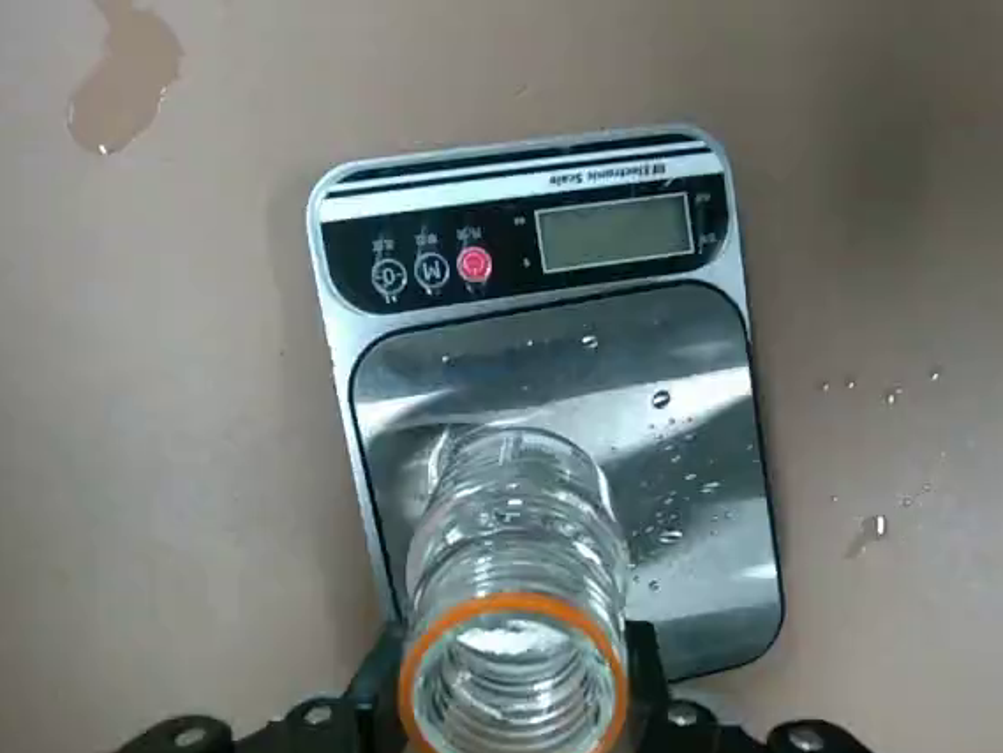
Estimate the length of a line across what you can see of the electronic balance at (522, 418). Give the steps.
True size: about 13.8 cm
Endpoints: (348, 439), (752, 392)
Size in pixels = sqrt((752 - 348)^2 + (439 - 392)^2) = 407 px
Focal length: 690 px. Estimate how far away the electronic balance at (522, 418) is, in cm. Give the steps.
Depth = focal length * true size / size in pixels = 690 * 13.8 / 407 = 23.4 cm
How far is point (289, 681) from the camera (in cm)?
24.4
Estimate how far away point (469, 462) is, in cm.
18.0
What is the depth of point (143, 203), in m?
0.221
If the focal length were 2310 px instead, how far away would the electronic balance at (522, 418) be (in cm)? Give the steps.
Depth = focal length * true size / size in pixels = 2310 * 13.8 / 407 = 78.3 cm
